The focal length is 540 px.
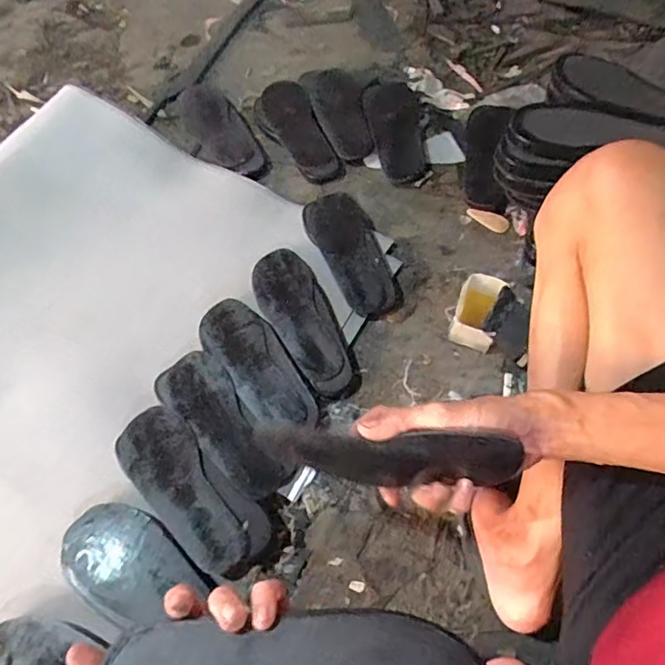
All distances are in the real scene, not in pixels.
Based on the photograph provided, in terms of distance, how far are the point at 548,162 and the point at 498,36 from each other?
63.0 cm

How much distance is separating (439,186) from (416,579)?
25.76 inches

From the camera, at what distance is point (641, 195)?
443mm

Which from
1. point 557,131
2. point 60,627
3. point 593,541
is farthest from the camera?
point 557,131

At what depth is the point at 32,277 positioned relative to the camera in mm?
830

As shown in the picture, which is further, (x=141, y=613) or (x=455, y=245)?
(x=455, y=245)

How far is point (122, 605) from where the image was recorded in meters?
0.59

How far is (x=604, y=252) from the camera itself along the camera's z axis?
47.0cm

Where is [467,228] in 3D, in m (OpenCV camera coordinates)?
(0.228, -0.176, 0.909)

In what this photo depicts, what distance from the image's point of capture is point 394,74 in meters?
1.10

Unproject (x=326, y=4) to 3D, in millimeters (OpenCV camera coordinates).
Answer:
(-12, -742, 1210)

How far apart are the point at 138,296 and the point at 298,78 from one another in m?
0.56

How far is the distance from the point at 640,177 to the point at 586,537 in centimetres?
31.8

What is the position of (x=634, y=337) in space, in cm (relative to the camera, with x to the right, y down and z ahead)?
(26.9, 0.4, 47.8)

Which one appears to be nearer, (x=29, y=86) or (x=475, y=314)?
(x=475, y=314)

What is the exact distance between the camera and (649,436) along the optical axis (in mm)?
409

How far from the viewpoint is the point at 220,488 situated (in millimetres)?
665

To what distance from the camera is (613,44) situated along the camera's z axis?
112.4 centimetres

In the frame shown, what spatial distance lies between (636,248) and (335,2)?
3.416ft

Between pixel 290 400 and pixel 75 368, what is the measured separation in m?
0.33

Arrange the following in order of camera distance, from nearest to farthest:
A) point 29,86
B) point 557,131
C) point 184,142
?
point 557,131, point 184,142, point 29,86

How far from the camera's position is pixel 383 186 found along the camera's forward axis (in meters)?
0.96

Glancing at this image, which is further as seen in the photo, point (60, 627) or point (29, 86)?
point (29, 86)
